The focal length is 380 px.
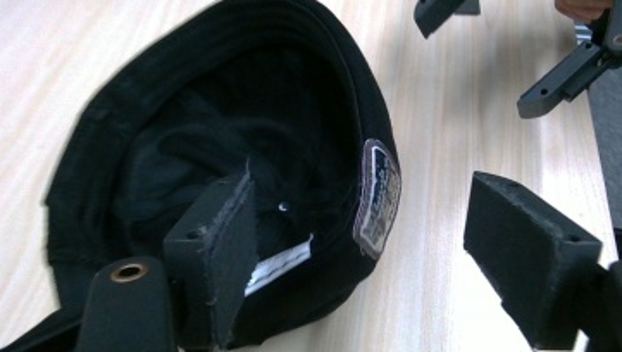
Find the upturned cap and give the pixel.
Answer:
[188, 140]

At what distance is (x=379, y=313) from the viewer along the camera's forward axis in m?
0.204

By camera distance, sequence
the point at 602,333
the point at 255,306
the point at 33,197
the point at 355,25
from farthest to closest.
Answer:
the point at 355,25 > the point at 33,197 > the point at 255,306 > the point at 602,333

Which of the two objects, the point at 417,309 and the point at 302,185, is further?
the point at 302,185

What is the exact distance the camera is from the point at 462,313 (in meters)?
0.198

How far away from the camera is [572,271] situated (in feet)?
0.218

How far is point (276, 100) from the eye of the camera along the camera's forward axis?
0.789ft

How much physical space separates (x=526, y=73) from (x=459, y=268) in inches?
6.48

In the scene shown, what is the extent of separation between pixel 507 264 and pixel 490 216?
0.041 feet

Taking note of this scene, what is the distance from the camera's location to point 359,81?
0.166m

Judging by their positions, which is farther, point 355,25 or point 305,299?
point 355,25

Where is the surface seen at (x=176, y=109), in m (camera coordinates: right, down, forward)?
(-0.086, -0.043, 0.244)

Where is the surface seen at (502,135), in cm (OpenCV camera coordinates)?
(13.1, -2.8, 24.9)

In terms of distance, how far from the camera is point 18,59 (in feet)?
1.145

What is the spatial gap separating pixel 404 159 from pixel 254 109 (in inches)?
4.11

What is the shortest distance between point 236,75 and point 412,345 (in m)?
0.188

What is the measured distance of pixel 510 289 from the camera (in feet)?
0.265

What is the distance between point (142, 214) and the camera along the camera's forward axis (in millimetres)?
234
